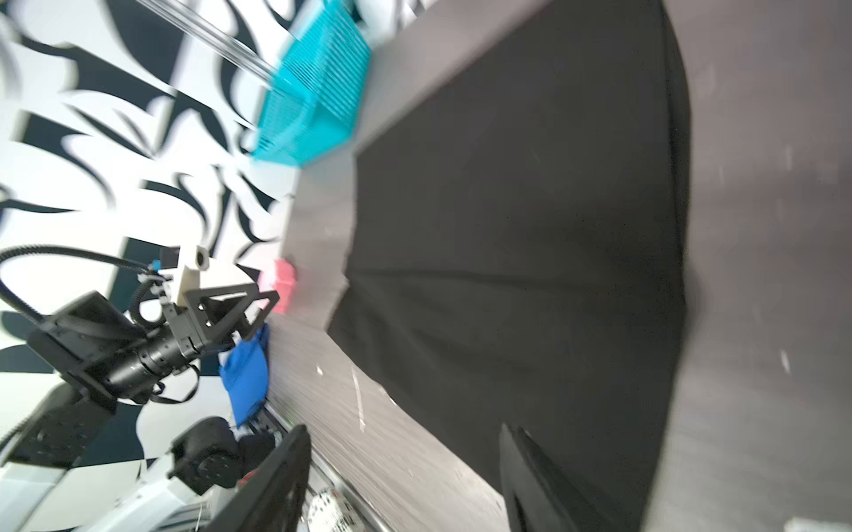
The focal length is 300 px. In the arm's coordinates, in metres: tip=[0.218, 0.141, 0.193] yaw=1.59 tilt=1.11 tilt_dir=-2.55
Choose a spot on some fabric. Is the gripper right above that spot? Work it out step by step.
Fabric: at (510, 313)
Going straight down, the gripper lands at: (596, 414)
Gap right in the picture ≈ -0.053 m
Gap up in the picture ≈ 0.077 m
Picture right, in the arm's axes = (cos(yaw), sin(yaw)) = (cos(1.59), sin(1.59)) = (-0.019, 1.000)
Picture up, in the arm's axes = (-sin(yaw), cos(yaw)) = (-1.000, -0.019)
Move = gap right × picture right + gap up × picture up = -0.053 × (-0.019, 1.000) + 0.077 × (-1.000, -0.019) = (-0.076, -0.054) m
Goal = tip + move = (0.218, 0.141) + (-0.076, -0.054) = (0.142, 0.087) m
Distance to move = √((-0.076)² + (-0.054)²) = 0.093 m
Lined up (within 0.02 m)? 0.093 ≥ 0.02, so no
